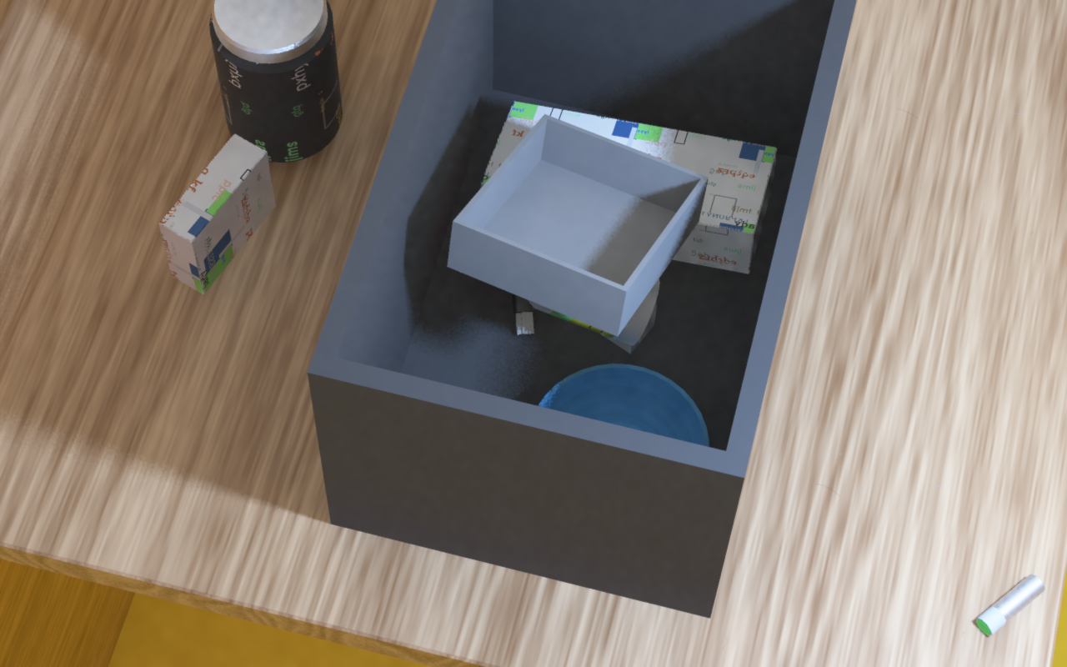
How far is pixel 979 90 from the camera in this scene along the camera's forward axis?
1.654 metres

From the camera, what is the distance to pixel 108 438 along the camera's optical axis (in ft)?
4.933

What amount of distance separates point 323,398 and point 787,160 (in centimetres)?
46.9

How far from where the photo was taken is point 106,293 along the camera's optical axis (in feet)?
5.109

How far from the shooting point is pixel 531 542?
1416 millimetres

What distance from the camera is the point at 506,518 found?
1.392 metres

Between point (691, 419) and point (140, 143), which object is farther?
point (140, 143)

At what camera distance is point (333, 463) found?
138.7cm

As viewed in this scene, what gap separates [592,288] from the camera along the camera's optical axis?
1.358m

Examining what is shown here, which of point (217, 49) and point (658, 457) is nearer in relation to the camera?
point (658, 457)

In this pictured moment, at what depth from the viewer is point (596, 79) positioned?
1.598 meters

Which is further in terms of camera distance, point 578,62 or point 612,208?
point 578,62

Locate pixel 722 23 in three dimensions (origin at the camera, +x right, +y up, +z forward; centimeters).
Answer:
(12.9, 21.1, 150.4)

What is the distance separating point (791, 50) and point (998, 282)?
0.230 meters

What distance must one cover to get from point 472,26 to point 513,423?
33.7 cm

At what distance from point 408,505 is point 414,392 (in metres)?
0.157

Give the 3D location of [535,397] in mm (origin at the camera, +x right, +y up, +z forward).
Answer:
(1, -44, 1521)

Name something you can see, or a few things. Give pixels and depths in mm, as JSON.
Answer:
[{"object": "tray", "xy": [578, 223], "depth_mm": 1445}, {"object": "battery", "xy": [1010, 604], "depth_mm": 1442}]
